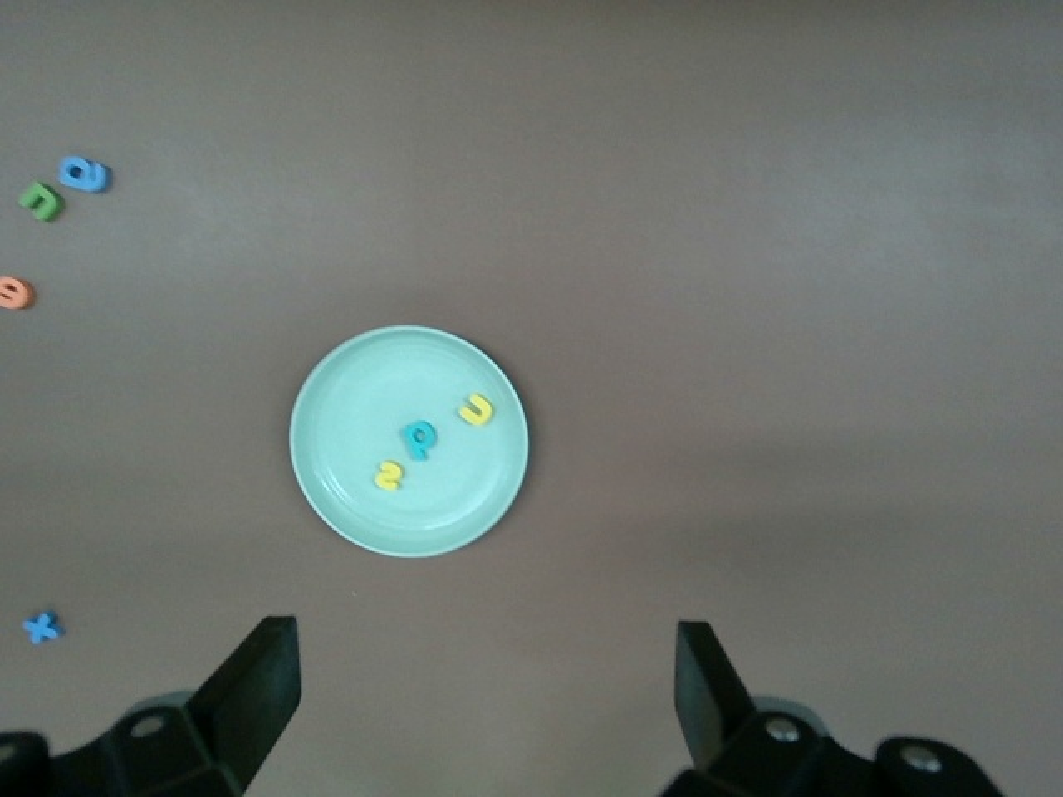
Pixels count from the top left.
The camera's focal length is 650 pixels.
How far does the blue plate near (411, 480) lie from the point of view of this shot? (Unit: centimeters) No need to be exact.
Estimated at 56 cm.
